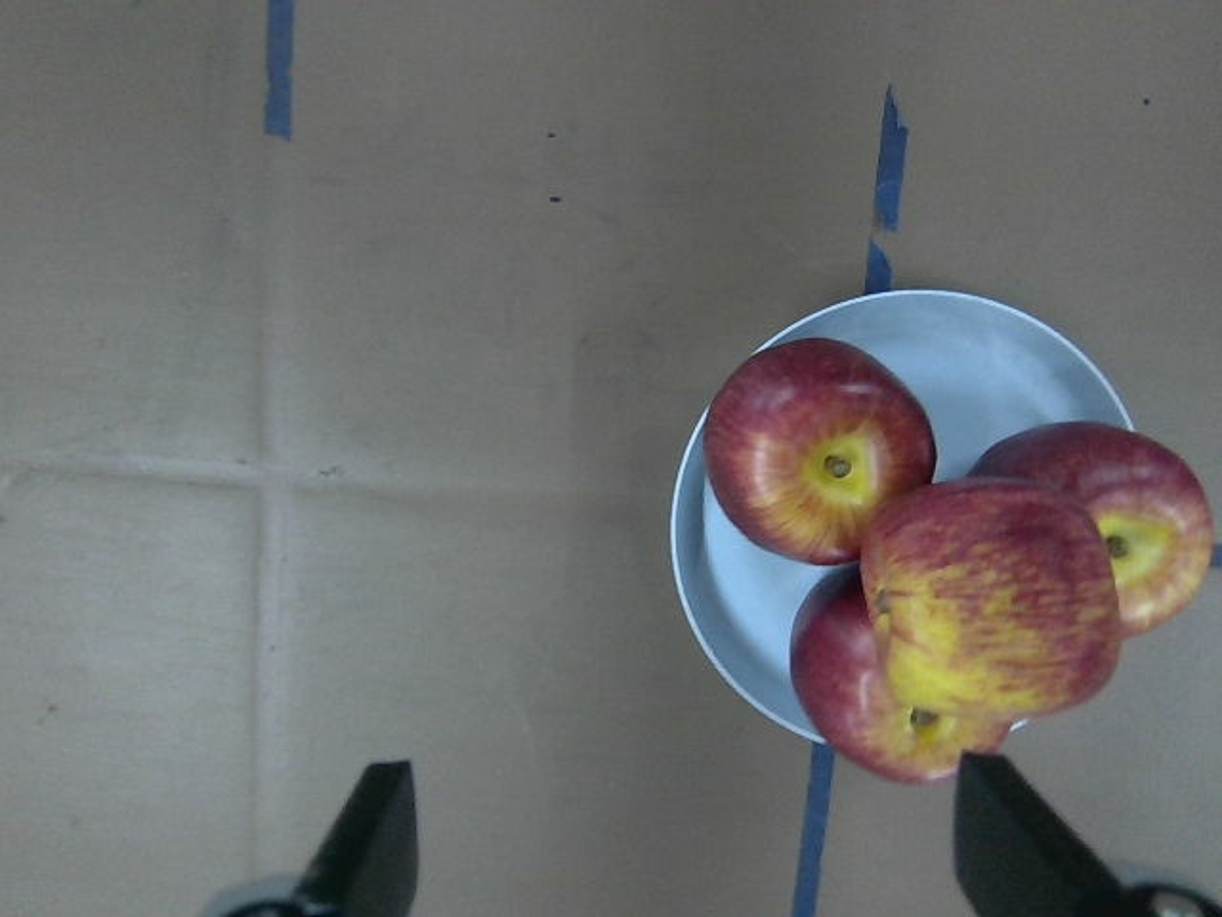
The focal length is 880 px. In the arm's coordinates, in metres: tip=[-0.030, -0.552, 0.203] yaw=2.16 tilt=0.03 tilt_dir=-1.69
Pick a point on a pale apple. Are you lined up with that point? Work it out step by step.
Pale apple: pixel (986, 572)
Spot straight below the gripper: (656, 563)
Error right in the picture ≈ 0.088 m
Error up in the picture ≈ 0.020 m
Picture right, in the arm's axes = (cos(yaw), sin(yaw)) = (cos(2.16), sin(2.16)) = (-0.556, 0.831)
Picture up, in the arm's axes = (-sin(yaw), cos(yaw)) = (-0.831, -0.556)
Move = error right × picture right + error up × picture up = 0.088 × (-0.556, 0.831) + 0.020 × (-0.831, -0.556) = (-0.066, 0.062) m
New position = tip + move = (-0.030, -0.552) + (-0.066, 0.062) = (-0.096, -0.490) m
Distance to move = √((-0.066)² + 0.062²) = 0.091 m
Lined up (within 0.02 m)? 0.091 ≥ 0.02, so no
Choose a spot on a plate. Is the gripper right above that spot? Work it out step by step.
Plate: pixel (990, 373)
Spot straight below the gripper: (656, 563)
Error right in the picture ≈ 0.132 m
Error up in the picture ≈ 0.075 m
Picture right, in the arm's axes = (cos(yaw), sin(yaw)) = (cos(2.16), sin(2.16)) = (-0.556, 0.831)
Picture up, in the arm's axes = (-sin(yaw), cos(yaw)) = (-0.831, -0.556)
Move = error right × picture right + error up × picture up = 0.132 × (-0.556, 0.831) + 0.075 × (-0.831, -0.556) = (-0.136, 0.068) m
New position = tip + move = (-0.030, -0.552) + (-0.136, 0.068) = (-0.166, -0.484) m
Distance to move = √((-0.136)² + 0.068²) = 0.152 m
Lined up (within 0.02 m)? 0.152 ≥ 0.02, so no
